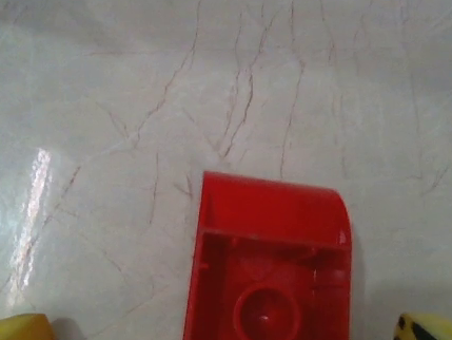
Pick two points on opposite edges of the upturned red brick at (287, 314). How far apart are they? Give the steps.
Real span ≈ 3.2 cm
Edges: (188, 302), (349, 323)
Apparent span = √((349 - 188)² + (323 - 302)²) = 162 px
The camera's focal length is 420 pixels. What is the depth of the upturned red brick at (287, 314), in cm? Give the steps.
Depth = focal length · real span / apparent span = 420 · 3.2 / 162 = 8.3 cm
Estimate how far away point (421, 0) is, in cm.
12.7
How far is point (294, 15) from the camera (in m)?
0.12
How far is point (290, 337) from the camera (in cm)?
8.2
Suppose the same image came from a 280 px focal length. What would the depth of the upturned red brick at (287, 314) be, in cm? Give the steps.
Depth = focal length · real span / apparent span = 280 · 3.2 / 162 = 5.5 cm
